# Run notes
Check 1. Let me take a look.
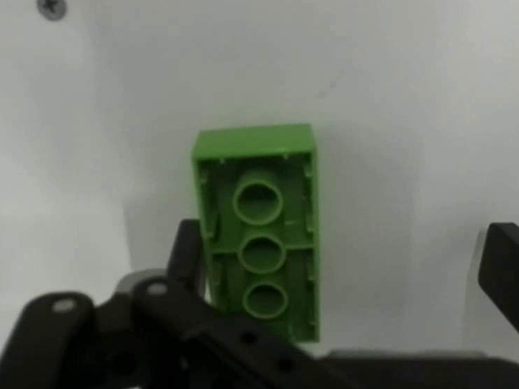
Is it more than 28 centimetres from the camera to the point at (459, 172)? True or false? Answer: false
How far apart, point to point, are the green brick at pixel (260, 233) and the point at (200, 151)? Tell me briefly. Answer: approx 2.8 centimetres
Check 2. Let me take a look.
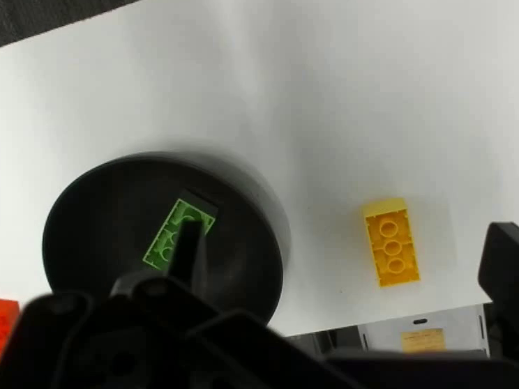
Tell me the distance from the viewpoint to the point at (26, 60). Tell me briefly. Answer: 37.7 centimetres, roughly.
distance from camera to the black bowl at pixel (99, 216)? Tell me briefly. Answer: Roughly 39.2 centimetres.
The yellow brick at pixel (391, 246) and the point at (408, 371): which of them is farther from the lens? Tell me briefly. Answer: Looks like the yellow brick at pixel (391, 246).
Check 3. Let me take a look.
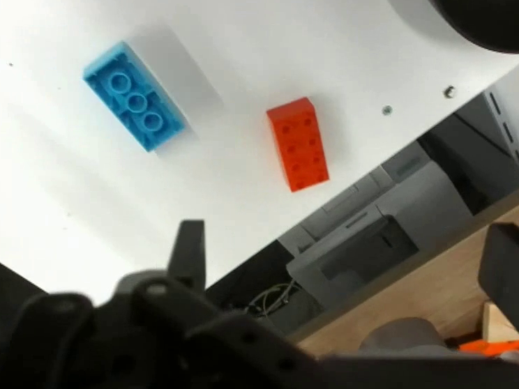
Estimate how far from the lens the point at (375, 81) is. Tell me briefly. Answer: About 38.0 centimetres.
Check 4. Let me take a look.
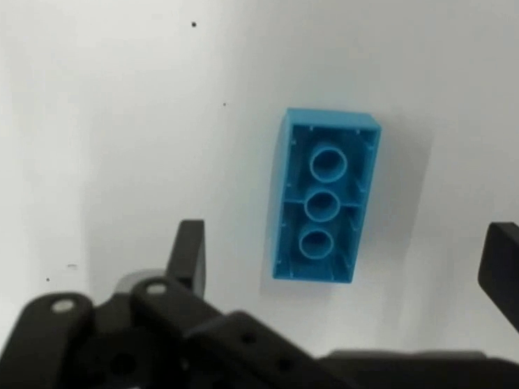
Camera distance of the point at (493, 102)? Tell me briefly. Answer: Approximately 20.4 centimetres.
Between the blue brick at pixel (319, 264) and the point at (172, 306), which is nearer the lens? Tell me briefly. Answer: The point at (172, 306), it seems.
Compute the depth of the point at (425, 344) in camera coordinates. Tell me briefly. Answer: Maybe 24.2 centimetres.
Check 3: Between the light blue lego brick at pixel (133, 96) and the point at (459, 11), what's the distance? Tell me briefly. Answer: approx 21.6 centimetres
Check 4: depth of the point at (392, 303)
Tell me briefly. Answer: Around 23.5 centimetres.
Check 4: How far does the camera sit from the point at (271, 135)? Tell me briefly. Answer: I'd say 20.9 centimetres.
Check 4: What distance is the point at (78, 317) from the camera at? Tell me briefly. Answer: Roughly 10.1 centimetres from the viewpoint.
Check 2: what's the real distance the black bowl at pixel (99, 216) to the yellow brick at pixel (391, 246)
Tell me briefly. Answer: Close to 22.6 centimetres.
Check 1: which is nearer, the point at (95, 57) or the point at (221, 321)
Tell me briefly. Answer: The point at (221, 321) is nearer.
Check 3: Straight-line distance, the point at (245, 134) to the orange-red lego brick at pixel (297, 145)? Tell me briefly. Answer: That's roughly 4.1 centimetres.
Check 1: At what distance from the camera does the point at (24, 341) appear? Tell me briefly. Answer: I'd estimate 9.3 centimetres.
